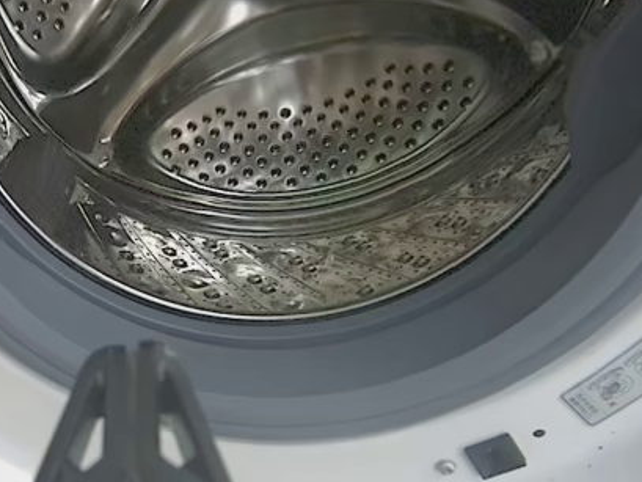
Subtracting the depth of the spot at pixel <288, 415> from that of the spot at pixel <250, 104> gives 32 centimetres.
distance from the spot at pixel <288, 415> to the spot at pixel <325, 350> is roughly 4 centimetres
From the camera's viewpoint, the closer of the spot at pixel <325, 350> and the spot at pixel <408, 220> is the spot at pixel <325, 350>.
Along the camera's viewing axis, the spot at pixel <454, 68> is 69 centimetres out.
In this image, the depth of the spot at pixel <547, 479> is roughly 39 centimetres.
Seen from the camera, the spot at pixel <314, 201> lies at a depth of 74 centimetres.
The spot at pixel <250, 104> and the spot at pixel <408, 220> sit about 17 centimetres from each other.
